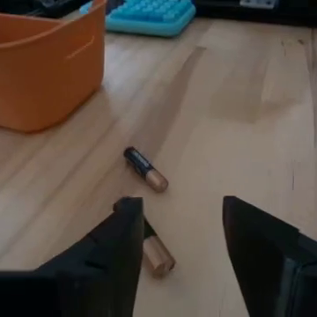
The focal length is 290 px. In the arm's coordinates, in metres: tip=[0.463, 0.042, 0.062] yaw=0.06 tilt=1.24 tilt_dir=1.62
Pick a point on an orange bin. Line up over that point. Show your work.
Orange bin: pixel (2, 70)
Where the gripper would land: (172, 284)
Offset right in the image ~ -0.111 m
Offset up in the image ~ 0.111 m
Image right, in the arm's axes = (cos(yaw), sin(yaw)) = (cos(0.06), sin(0.06)) = (0.998, 0.060)
Image up, in the arm's axes = (-sin(yaw), cos(yaw)) = (-0.060, 0.998)
Move = offset right * image right + offset up * image up = -0.111 * (0.998, 0.060) + 0.111 * (-0.060, 0.998) = (-0.117, 0.104) m
Target = tip + move = (0.463, 0.042) + (-0.117, 0.104) = (0.346, 0.146) m
Length of the move = sqrt((-0.117)**2 + 0.104**2) = 0.157 m
Lined up before the move (within 0.02 m)? 0.157 >= 0.02, so no
